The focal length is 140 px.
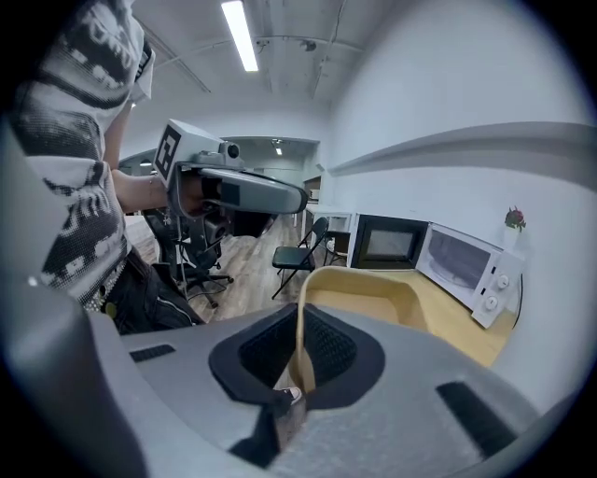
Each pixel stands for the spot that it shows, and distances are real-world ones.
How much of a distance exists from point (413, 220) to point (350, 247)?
11.87 inches

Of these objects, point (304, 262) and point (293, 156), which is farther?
point (293, 156)

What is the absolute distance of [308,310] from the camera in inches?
3.80

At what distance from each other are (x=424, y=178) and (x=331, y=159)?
2218 millimetres

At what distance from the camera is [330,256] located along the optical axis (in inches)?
81.32

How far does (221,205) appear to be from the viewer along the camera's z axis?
0.389 feet

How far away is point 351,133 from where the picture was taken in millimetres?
1687

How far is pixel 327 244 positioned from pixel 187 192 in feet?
5.590

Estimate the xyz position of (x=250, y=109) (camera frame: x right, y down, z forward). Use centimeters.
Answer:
(-114.6, -294.5, 251.2)

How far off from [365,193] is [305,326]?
1916mm

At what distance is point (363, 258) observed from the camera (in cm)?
57.4

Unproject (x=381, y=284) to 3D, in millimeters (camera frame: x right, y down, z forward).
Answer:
(96, 56, 147)

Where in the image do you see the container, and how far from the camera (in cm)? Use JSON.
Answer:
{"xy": [372, 290], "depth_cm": 15.0}

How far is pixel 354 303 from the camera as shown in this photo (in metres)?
0.146

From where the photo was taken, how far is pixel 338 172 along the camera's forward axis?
8.808 ft

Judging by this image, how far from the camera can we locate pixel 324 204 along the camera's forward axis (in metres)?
3.023

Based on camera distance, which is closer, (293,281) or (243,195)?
(243,195)

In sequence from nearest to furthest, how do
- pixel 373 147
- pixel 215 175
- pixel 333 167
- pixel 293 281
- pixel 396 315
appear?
pixel 215 175, pixel 396 315, pixel 373 147, pixel 293 281, pixel 333 167
